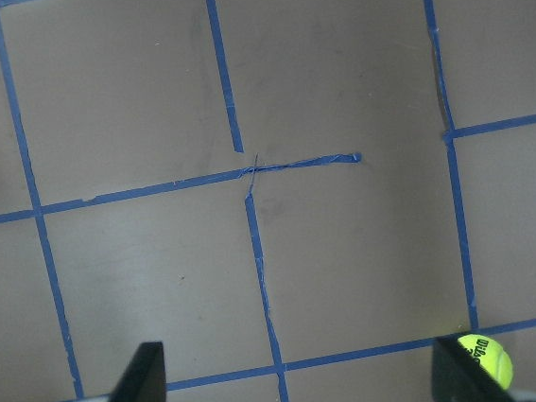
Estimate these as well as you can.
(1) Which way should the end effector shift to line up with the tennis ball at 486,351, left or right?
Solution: I'm going with right.
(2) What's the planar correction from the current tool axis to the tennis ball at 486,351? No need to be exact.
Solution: It's 23 cm right and 15 cm down.
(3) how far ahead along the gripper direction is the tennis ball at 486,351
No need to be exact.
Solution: It's 31 cm.
